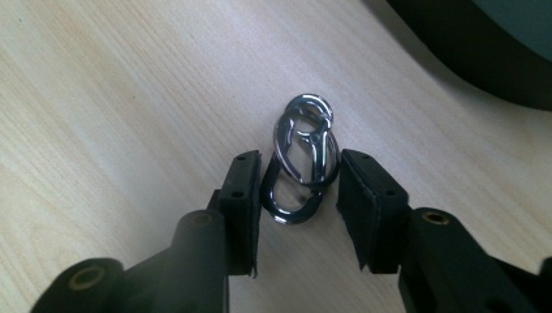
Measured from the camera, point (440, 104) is 11 cm away.
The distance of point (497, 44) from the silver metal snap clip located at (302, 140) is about 7 cm.
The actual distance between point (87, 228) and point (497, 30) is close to 16 cm.
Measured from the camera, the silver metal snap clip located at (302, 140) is 10 cm away.
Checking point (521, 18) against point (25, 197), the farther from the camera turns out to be point (25, 197).
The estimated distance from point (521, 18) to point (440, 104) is 4 cm.
